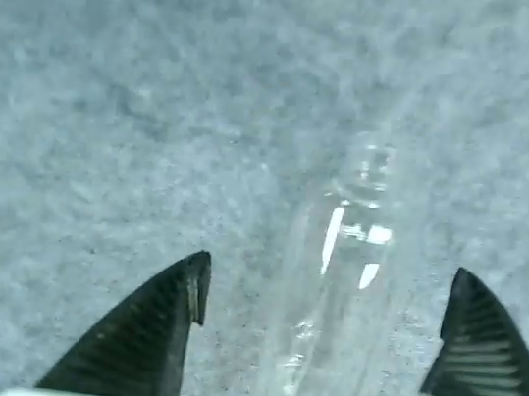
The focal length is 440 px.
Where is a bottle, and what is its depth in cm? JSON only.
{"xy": [334, 302], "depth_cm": 17.8}
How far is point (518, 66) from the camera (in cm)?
13.8
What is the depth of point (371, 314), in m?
0.179
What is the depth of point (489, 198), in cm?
15.7
